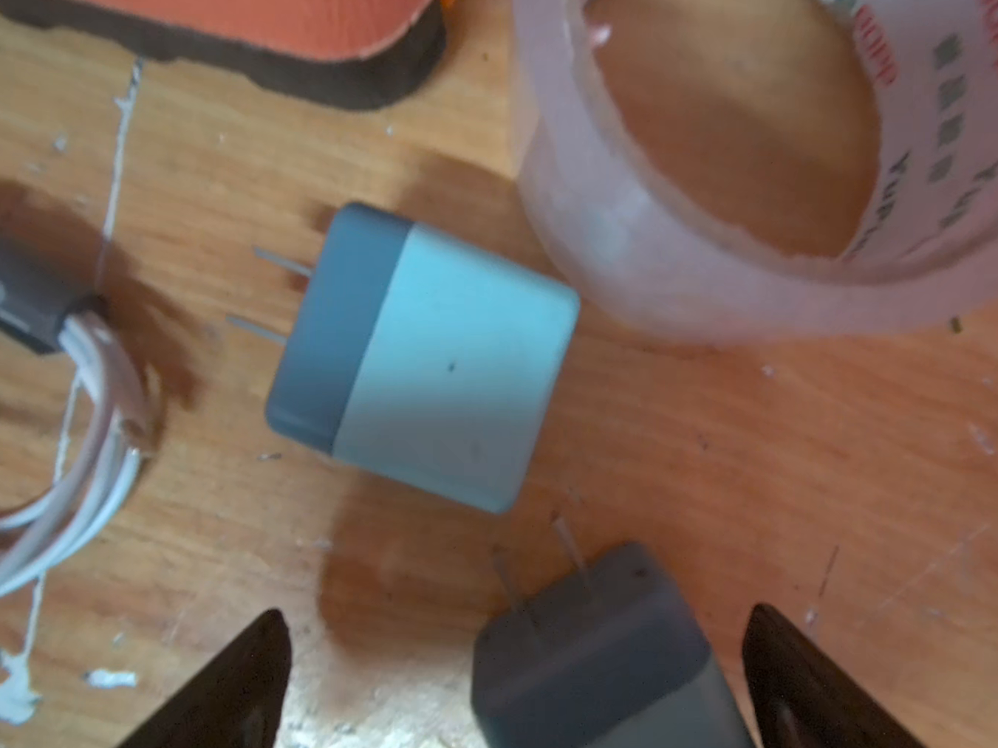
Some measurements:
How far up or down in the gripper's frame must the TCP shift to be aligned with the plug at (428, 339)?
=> 2.0 in up
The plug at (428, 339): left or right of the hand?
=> Left
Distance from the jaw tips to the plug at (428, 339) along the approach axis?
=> 0.6 in
